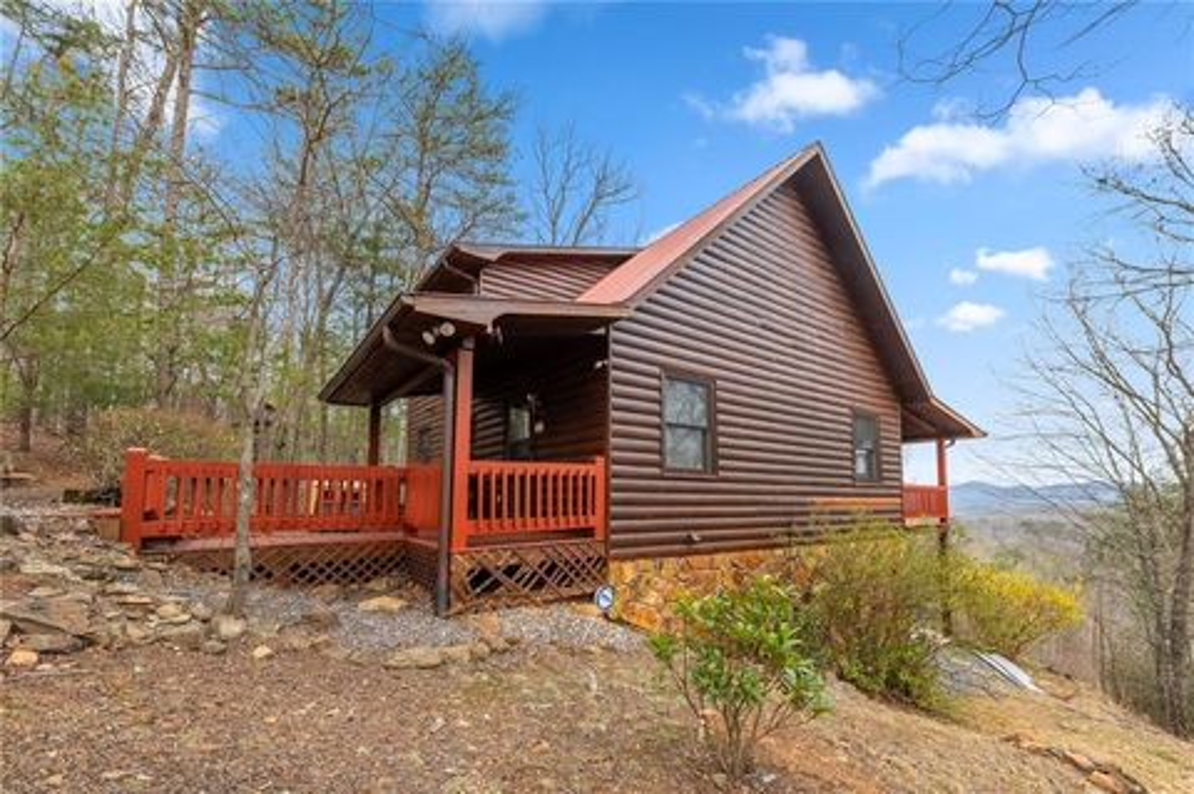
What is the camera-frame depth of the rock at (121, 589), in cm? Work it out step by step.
Opposite edges: (103, 588), (140, 589)
True size parallel to the image plane ≈ 31.6 cm
Size in pixels = √((140 - 103)² + (589 - 588)²) = 37 px
Focal length ≈ 670 px
Distance from the camera = focal length × true size / size in pixels = 670 × 31.6 / 37 = 572.2 cm
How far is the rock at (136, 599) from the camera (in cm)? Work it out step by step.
Opposite edges: (113, 598), (153, 600)
True size parallel to the image plane ≈ 33.7 cm
Size in pixels = √((153 - 113)² + (600 - 598)²) = 40 px
Distance from the camera = focal length × true size / size in pixels = 670 × 33.7 / 40 = 564.5 cm
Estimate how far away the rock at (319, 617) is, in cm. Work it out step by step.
Opposite edges: (299, 619), (339, 619)
True size parallel to the image plane ≈ 34.6 cm
Size in pixels = 339 - 299 = 40 px
Distance from the camera = focal length × true size / size in pixels = 670 × 34.6 / 40 = 579.5 cm
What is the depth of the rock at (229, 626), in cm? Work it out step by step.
Opposite edges: (212, 627), (247, 627)
True size parallel to the image plane ≈ 28.0 cm
Size in pixels = 247 - 212 = 35 px
Distance from the camera = focal length × true size / size in pixels = 670 × 28.0 / 35 = 536.0 cm
